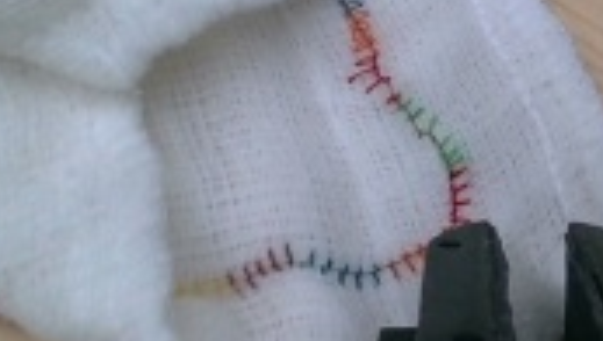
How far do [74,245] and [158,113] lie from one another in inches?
0.85

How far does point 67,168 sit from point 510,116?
0.186 ft

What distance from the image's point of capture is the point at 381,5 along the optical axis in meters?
0.12

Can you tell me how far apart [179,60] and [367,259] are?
0.124 ft

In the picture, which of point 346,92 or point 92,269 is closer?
point 92,269

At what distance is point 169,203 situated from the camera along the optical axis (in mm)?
101

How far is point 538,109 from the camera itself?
0.10 meters

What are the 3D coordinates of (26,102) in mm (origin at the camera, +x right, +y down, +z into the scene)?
(-34, -8, 108)

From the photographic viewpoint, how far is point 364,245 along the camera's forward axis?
0.10 meters

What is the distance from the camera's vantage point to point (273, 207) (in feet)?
0.33

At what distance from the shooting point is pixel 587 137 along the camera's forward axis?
0.10 metres

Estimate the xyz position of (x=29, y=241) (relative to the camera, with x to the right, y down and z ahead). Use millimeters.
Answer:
(-31, 9, 97)

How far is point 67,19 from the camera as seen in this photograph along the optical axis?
4.21 inches

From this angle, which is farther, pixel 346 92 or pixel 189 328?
pixel 346 92

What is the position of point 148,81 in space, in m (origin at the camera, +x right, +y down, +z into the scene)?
(-0.019, -0.012, 0.108)

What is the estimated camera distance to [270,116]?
0.11 metres

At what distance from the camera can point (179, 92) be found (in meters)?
0.11

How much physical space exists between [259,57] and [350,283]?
37mm
